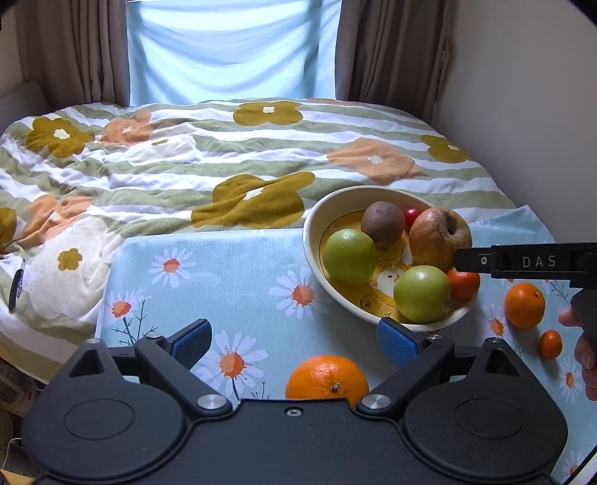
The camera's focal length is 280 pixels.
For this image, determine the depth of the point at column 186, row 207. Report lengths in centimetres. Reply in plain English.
The point at column 186, row 207 sits 63.8 centimetres from the camera.

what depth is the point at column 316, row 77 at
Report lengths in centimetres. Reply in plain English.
In this image, the depth of the point at column 316, row 77 is roughly 130.7 centimetres.

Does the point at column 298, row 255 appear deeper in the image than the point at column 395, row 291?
Yes.

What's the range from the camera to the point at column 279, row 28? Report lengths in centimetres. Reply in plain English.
Along the camera's viewing axis, the point at column 279, row 28 is 106.0 centimetres out.

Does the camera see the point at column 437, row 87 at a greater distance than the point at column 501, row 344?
Yes.

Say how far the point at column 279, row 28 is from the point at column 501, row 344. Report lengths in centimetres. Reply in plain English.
The Euclidean distance from the point at column 279, row 28 to the point at column 501, row 344 measures 156.6 centimetres.

